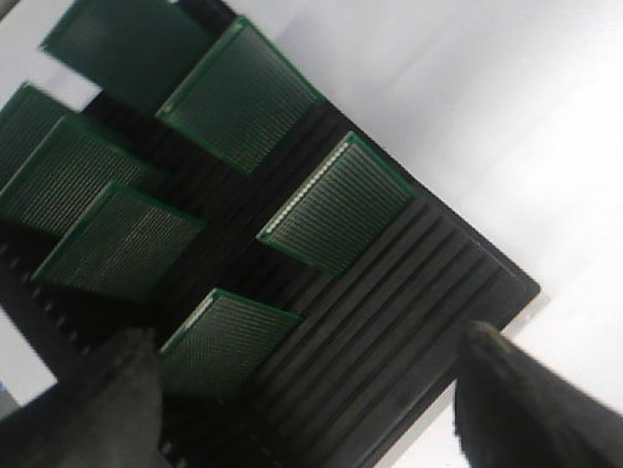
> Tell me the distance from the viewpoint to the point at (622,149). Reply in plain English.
Approximately 32.9 cm.
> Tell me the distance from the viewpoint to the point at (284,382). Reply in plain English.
Approximately 32.4 cm.
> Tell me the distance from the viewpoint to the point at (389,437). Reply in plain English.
Approximately 31.4 cm.
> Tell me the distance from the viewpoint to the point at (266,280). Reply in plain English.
Approximately 33.1 cm.
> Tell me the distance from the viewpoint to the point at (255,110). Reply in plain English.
Approximately 30.8 cm.
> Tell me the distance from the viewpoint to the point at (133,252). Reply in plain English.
Approximately 31.6 cm.
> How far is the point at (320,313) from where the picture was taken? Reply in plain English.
Somewhere near 32.2 cm.
